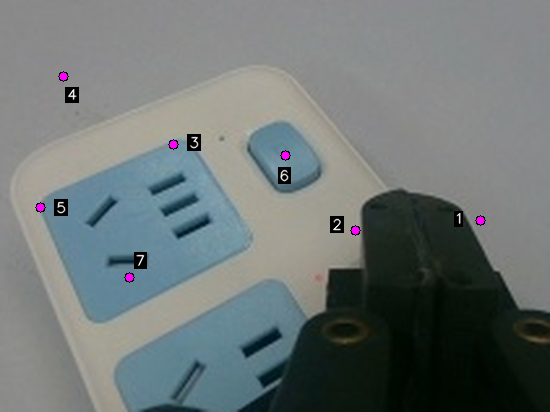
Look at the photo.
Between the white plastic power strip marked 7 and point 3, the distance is 3.4 cm.
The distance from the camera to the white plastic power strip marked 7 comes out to 11.6 cm.
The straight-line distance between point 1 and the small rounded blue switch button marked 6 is 6.1 cm.
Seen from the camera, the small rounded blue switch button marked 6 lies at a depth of 12.8 cm.
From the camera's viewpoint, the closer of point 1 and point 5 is point 5.
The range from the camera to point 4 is 19.2 cm.
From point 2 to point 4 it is 12.1 cm.
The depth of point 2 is 11.8 cm.
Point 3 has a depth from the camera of 13.5 cm.
